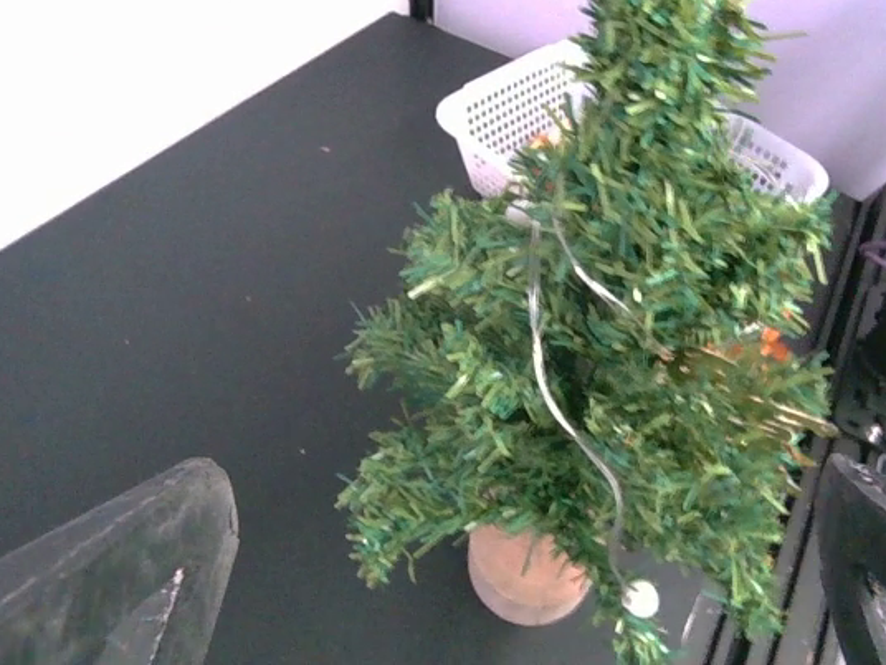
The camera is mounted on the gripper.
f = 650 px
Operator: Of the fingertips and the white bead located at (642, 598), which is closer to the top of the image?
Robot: the fingertips
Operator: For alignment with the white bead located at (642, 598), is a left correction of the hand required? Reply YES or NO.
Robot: NO
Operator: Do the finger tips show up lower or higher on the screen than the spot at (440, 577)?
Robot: higher
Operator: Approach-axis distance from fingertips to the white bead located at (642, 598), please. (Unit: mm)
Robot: ~132 millimetres
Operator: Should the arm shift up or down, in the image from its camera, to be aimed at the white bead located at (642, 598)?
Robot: down
